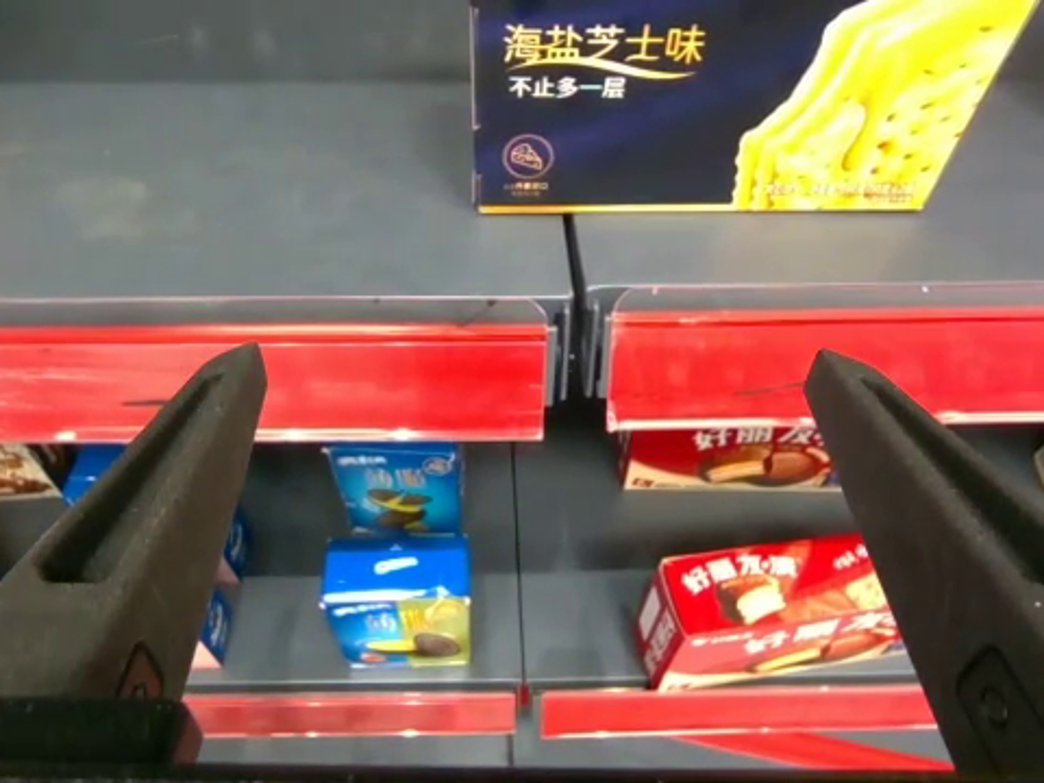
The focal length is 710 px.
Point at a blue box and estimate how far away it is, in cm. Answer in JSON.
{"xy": [394, 601], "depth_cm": 47.1}
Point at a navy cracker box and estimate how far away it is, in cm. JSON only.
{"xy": [675, 105], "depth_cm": 22.0}
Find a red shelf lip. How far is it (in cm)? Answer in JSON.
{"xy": [370, 381], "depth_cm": 22.9}
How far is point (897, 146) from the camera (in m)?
0.228
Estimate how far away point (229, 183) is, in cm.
26.6
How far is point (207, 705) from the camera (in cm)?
54.7
